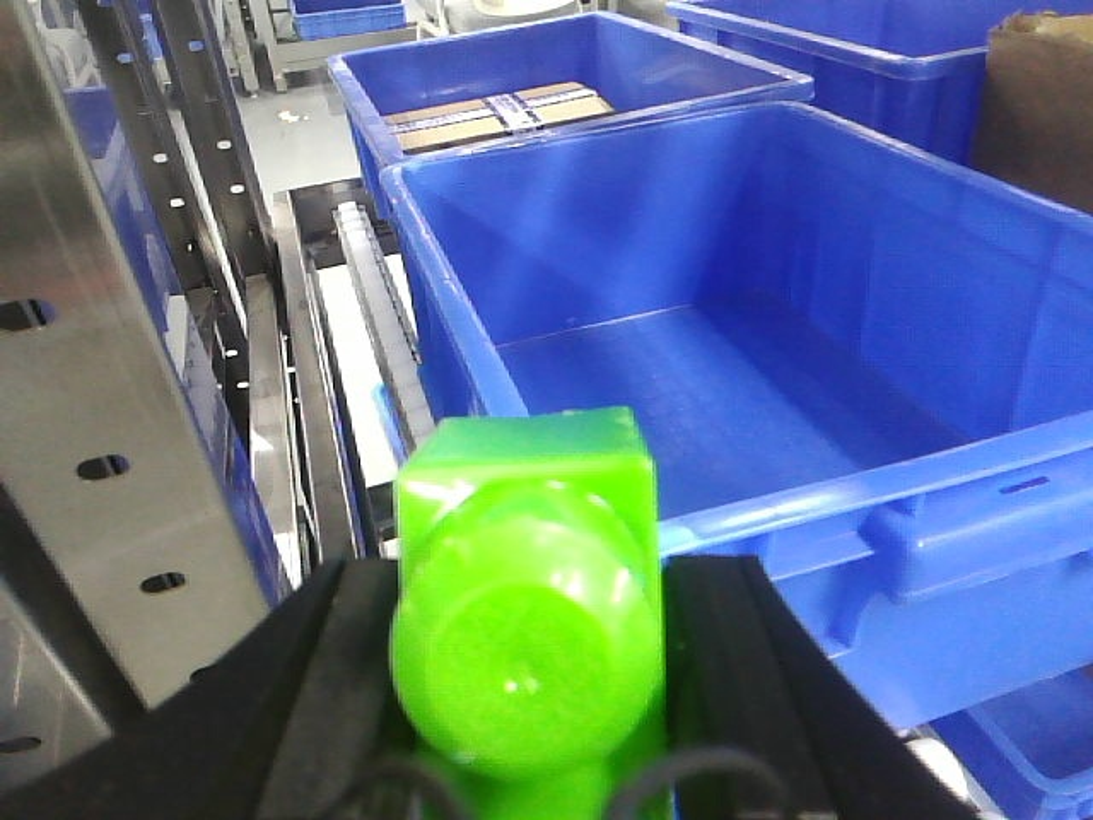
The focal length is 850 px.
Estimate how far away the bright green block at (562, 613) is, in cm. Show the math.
Actual size ≈ 2.9 cm
Edges: (395, 613), (663, 613)
Size in pixels = 663 − 395 = 268 px
Distance = focal length × actual size ÷ size in pixels = 850 × 2.9 ÷ 268 = 9.2 cm
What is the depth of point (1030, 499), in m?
0.265
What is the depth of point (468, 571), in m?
0.086
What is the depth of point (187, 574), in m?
0.237
